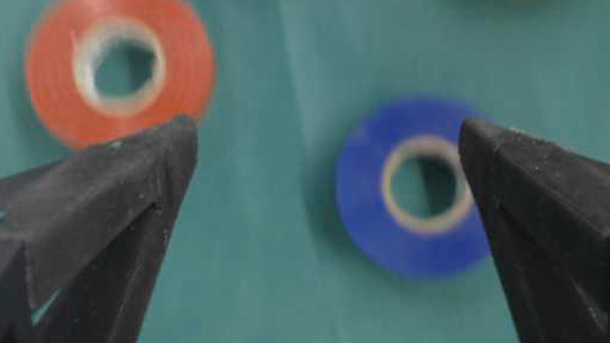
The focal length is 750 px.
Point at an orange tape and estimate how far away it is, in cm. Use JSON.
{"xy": [114, 8], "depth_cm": 30.9}
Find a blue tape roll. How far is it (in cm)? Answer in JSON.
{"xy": [416, 247], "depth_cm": 29.6}
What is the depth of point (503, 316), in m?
0.314
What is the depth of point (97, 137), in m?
0.301
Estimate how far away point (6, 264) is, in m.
0.091
